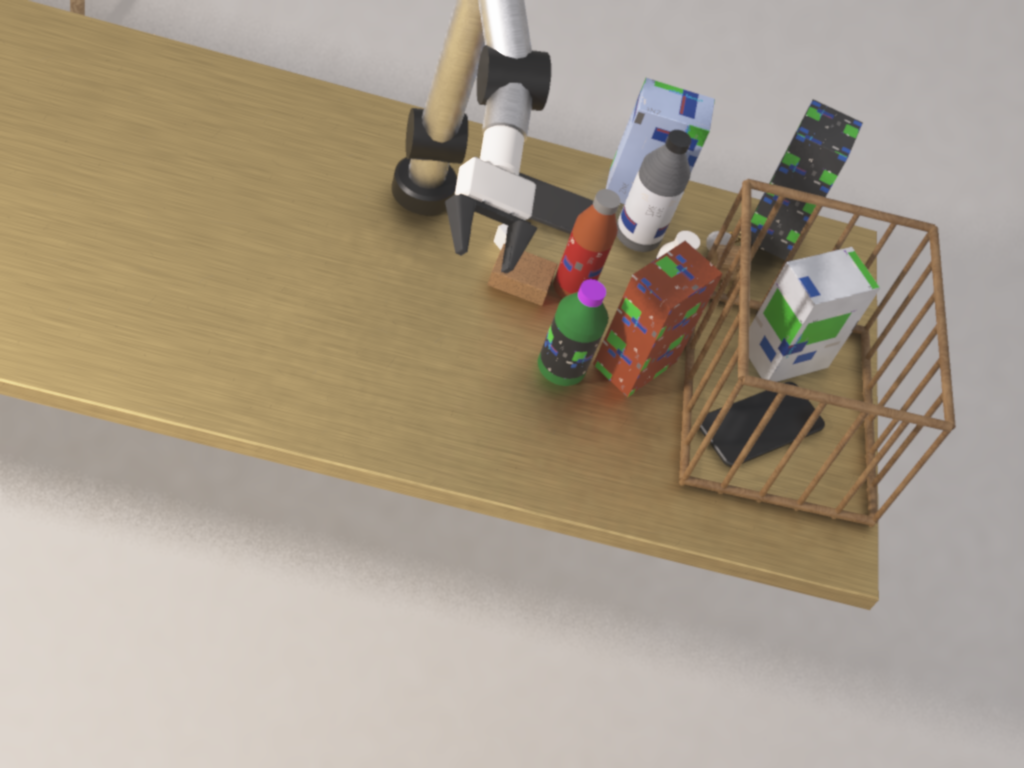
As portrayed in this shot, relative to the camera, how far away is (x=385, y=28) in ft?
10.930

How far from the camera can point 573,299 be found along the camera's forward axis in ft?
5.664

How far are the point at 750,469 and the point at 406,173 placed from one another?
0.573m

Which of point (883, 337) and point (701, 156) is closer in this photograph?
point (883, 337)

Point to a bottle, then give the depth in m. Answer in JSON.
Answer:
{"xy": [655, 194], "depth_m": 1.882}

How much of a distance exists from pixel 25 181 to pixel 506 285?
1.961ft

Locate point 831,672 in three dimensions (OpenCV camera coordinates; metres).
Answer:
(0.560, 0.505, 2.615)

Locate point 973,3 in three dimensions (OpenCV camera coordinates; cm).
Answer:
(120.2, -99.1, 388.8)

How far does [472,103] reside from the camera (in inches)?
128.06

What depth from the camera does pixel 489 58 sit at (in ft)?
5.144

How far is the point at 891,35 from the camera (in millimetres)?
3730

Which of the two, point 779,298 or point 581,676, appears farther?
point 581,676

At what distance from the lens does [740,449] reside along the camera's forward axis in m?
1.801

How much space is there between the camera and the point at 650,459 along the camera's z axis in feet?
5.817

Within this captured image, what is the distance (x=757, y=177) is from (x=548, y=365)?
1663 mm

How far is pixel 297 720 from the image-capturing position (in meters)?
2.349

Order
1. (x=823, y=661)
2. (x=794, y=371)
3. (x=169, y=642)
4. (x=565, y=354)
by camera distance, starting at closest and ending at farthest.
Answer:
1. (x=565, y=354)
2. (x=794, y=371)
3. (x=169, y=642)
4. (x=823, y=661)

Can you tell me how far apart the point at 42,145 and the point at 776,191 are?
90.1 cm
